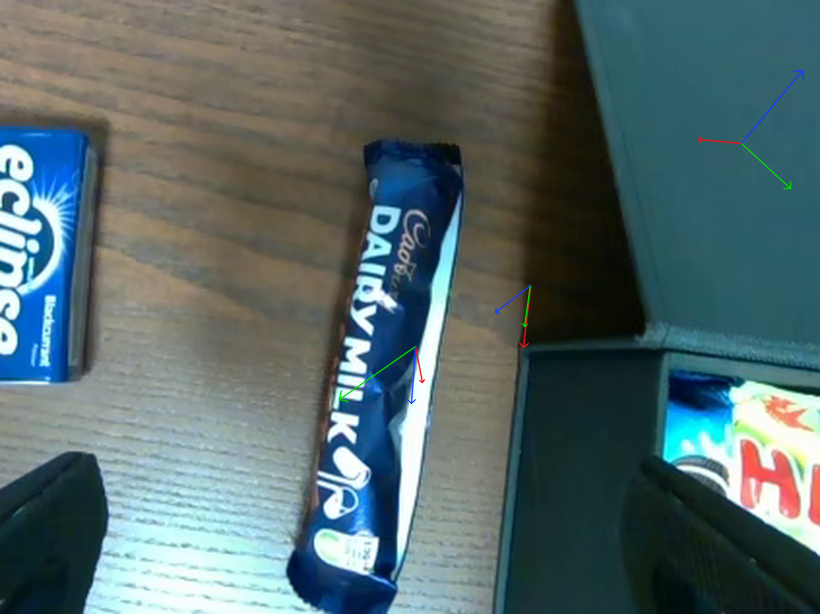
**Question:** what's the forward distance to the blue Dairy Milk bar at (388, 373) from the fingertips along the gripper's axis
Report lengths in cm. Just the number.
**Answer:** 8.5

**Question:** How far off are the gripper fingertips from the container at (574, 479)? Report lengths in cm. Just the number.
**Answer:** 10.3

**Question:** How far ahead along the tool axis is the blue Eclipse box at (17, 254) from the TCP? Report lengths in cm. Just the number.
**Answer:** 9.5

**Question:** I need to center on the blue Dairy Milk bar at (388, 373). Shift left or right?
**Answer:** right

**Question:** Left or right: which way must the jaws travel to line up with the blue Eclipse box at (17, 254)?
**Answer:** left

